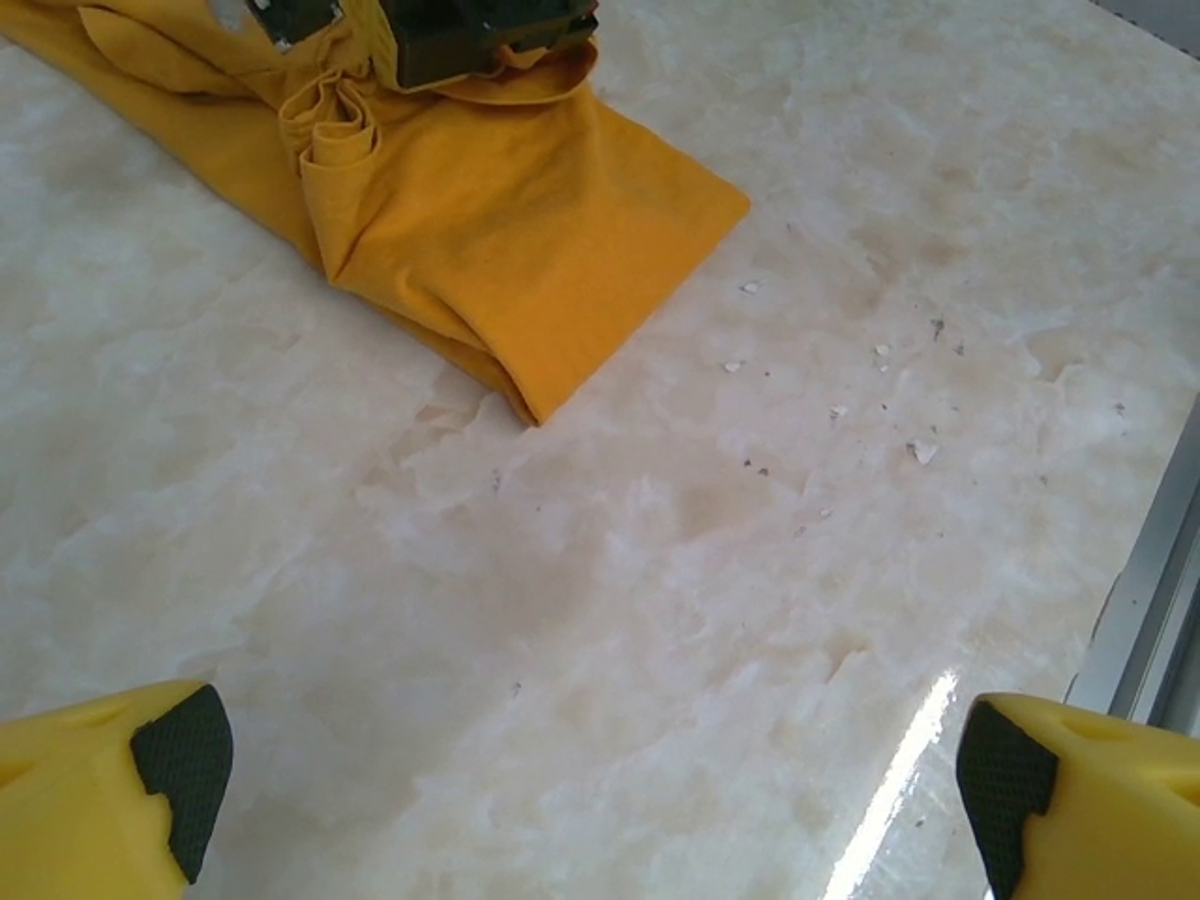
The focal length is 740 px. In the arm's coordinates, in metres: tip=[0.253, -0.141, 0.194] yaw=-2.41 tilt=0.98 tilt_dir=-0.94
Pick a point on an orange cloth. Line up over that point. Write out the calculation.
Orange cloth: pixel (518, 224)
Going straight down, the gripper lands at: (514, 815)
Gap right in the picture ≈ -0.014 m
Gap up in the picture ≈ 0.240 m
Picture right, in the arm's axes = (cos(yaw), sin(yaw)) = (cos(-2.41), sin(-2.41)) = (-0.744, -0.668)
Picture up, in the arm's axes = (-sin(yaw), cos(yaw)) = (0.668, -0.744)
Move = gap right × picture right + gap up × picture up = -0.014 × (-0.744, -0.668) + 0.240 × (0.668, -0.744) = (0.171, -0.169) m
Goal = tip + move = (0.253, -0.141) + (0.171, -0.169) = (0.424, -0.310) m
Distance to move = √(0.171² + (-0.169)²) = 0.240 m
Lined up before moving (within 0.02 m)? 0.240 ≥ 0.02, so no
